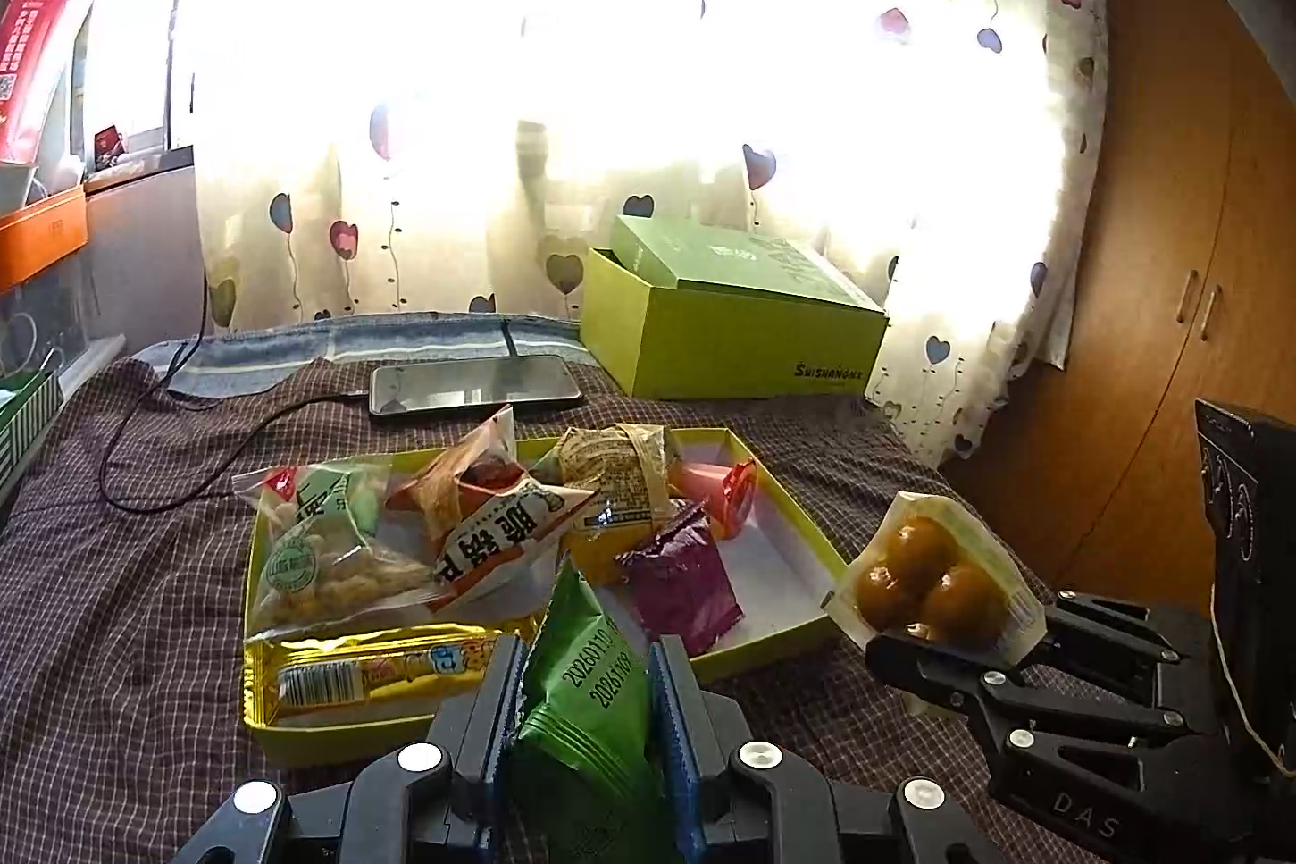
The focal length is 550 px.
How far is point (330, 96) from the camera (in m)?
0.395
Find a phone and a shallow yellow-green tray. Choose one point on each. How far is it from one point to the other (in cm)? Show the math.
Phone: at (475, 384), depth ≈ 40.4 cm
Shallow yellow-green tray: at (801, 530), depth ≈ 29.0 cm
Gap in the image plane ≈ 23.0 cm
Depth gap = 40.4 - 29.0 = 11.4 cm
Distance = √(gap in the image plane² + depth gap²) = √(23.0² + 11.4²) = 25.7 cm
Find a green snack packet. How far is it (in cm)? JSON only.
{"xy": [600, 744], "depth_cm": 8.3}
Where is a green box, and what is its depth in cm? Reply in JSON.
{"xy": [730, 324], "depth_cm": 41.4}
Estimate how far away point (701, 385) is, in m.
0.442
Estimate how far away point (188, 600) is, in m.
0.220
